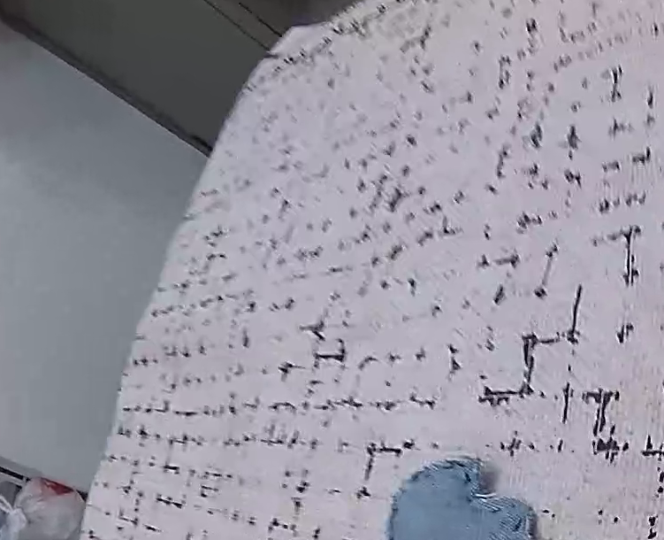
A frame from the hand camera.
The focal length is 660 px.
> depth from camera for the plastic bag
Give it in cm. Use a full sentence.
Looking through the camera, the plastic bag is about 125.7 cm away.
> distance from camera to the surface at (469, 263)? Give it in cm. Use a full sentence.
In camera coordinates, the surface at (469, 263) has a depth of 29.0 cm.
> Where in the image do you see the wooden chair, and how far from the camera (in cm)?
This photo doesn't show any wooden chair.
